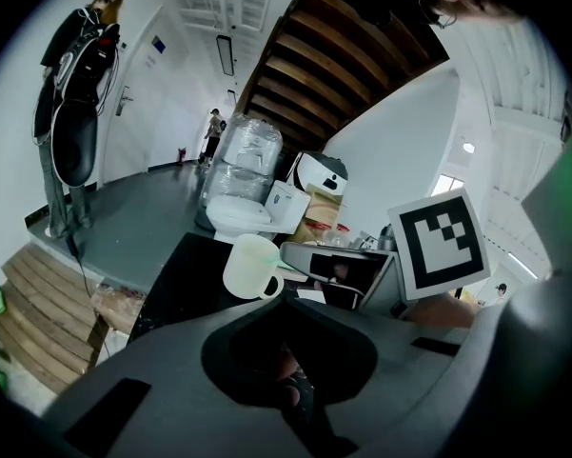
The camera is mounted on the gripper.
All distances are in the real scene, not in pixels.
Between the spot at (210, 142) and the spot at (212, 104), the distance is 45.5 inches.
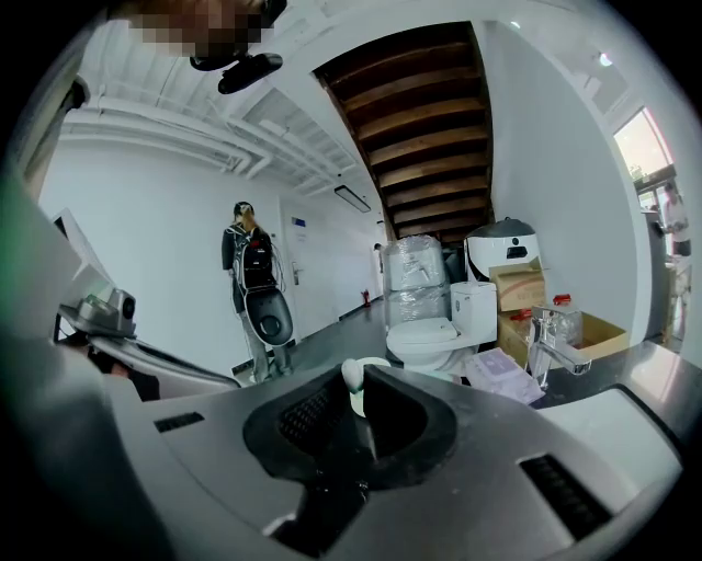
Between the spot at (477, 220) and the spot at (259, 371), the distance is 122.0 inches.
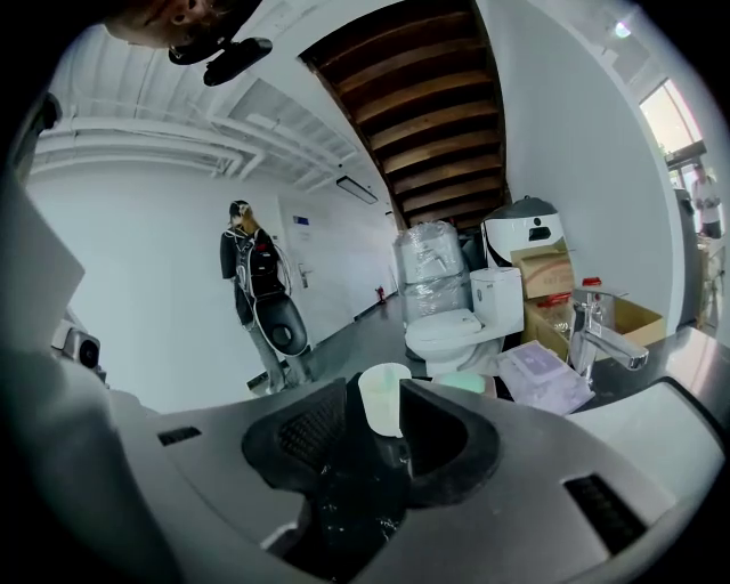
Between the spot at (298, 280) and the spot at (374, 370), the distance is 85.4 inches.
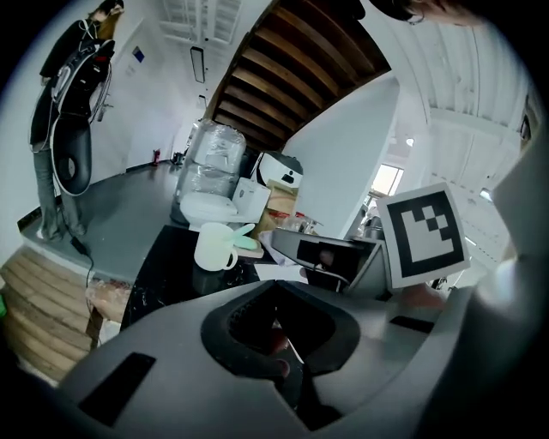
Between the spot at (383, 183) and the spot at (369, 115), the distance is 160.4 inches.
